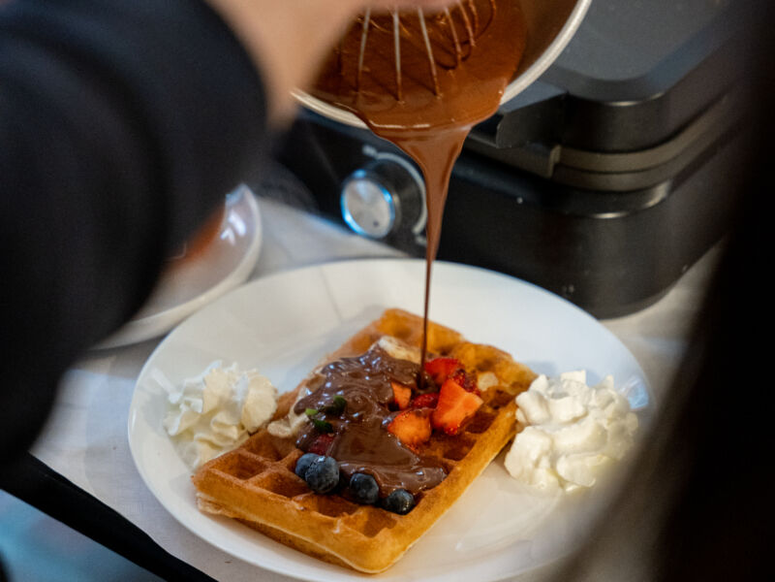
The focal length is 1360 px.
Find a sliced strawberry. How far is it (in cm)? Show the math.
Location: (454, 407)
Edges: (441, 430), (464, 388)
Size in pixels = √((464 − 441)² + (430 − 388)²) = 48 px
Actual size ≈ 2.3 cm
Depth = focal length × actual size / size in pixels = 1360 × 2.3 / 48 = 65.2 cm
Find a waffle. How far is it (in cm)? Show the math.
Location: (335, 516)
Edges: (248, 525), (533, 373)
Size in pixels = √((533 − 248)² + (525 − 373)²) = 323 px
Actual size ≈ 14.3 cm
Depth = focal length × actual size / size in pixels = 1360 × 14.3 / 323 = 60.2 cm
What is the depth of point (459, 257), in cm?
75.9
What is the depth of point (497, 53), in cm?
59.4
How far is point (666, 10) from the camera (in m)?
0.691
